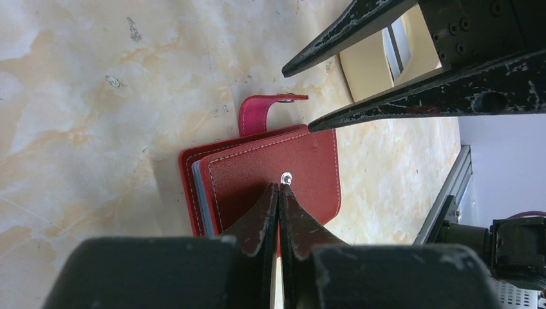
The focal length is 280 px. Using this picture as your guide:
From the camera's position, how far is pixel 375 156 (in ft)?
0.981

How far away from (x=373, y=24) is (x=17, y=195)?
15.1cm

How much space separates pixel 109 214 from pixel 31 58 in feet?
0.212

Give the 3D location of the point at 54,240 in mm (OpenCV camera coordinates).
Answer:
(-84, 32, 103)

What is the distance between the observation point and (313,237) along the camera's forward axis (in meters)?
0.079

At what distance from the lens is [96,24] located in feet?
0.371

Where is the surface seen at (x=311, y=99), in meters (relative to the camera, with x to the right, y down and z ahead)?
(0.026, -0.043, 0.217)

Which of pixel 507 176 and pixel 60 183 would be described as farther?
pixel 507 176

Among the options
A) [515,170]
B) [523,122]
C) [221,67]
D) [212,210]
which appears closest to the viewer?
[212,210]

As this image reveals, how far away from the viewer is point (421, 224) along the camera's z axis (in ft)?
1.348

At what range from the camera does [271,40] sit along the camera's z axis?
0.186 meters

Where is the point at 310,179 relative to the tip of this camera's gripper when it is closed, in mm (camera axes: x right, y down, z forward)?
(20, -4, 26)

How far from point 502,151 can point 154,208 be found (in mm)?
754

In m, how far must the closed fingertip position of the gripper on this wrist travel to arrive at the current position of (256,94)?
0.065

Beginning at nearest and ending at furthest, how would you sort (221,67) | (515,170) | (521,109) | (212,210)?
(521,109) → (212,210) → (221,67) → (515,170)

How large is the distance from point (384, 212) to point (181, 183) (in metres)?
0.251

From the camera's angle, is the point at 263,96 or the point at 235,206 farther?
the point at 263,96

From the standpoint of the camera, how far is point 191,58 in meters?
0.144

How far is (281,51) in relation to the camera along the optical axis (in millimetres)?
194

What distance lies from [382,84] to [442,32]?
92 mm

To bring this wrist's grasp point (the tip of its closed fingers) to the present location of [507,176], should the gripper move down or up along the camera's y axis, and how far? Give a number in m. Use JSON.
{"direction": "down", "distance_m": 0.032}

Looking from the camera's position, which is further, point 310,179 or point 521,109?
point 310,179

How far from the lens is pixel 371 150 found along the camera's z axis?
0.294 m

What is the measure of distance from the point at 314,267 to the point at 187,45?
5.46 inches

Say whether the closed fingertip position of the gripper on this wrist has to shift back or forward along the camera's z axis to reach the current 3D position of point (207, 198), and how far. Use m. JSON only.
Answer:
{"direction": "back", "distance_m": 0.023}

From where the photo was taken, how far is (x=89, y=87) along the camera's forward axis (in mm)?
111

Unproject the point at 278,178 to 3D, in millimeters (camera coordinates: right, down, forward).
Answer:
(1, 13, 155)
